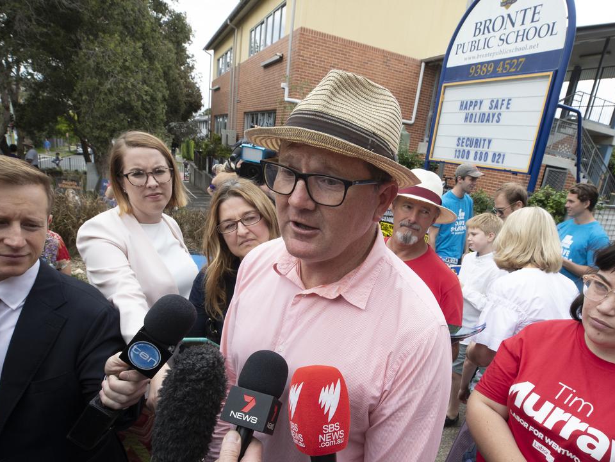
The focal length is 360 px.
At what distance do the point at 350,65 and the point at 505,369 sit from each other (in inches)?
444

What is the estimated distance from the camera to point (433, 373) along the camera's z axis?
1.14 metres

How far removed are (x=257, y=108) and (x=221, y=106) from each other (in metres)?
8.61

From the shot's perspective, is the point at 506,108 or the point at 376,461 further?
the point at 506,108

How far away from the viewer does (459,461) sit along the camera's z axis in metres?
2.00

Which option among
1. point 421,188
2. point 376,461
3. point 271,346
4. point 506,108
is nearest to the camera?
point 376,461

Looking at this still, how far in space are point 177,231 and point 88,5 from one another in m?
10.5

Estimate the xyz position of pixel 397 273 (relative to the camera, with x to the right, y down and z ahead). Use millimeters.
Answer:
(338, 159, 1326)

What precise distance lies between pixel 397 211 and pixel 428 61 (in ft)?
35.6

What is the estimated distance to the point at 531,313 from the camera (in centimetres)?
248

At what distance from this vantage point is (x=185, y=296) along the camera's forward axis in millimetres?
2494

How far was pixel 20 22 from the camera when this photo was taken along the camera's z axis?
390 inches

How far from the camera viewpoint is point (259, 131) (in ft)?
4.79

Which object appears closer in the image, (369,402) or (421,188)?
(369,402)

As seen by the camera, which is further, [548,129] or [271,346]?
[548,129]

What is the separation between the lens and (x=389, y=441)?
3.75 ft

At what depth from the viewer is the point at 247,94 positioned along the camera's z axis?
16132mm

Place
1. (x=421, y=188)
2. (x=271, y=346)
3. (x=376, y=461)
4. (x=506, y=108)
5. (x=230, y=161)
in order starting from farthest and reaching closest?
(x=506, y=108)
(x=230, y=161)
(x=421, y=188)
(x=271, y=346)
(x=376, y=461)

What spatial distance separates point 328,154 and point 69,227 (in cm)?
654

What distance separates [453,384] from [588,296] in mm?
2313

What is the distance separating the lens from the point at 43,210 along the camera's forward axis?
1.74m

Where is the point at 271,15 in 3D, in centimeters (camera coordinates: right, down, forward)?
(-126, -793, 1360)

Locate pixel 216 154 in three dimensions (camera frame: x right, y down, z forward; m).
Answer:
(-4.06, -3.47, 16.96)
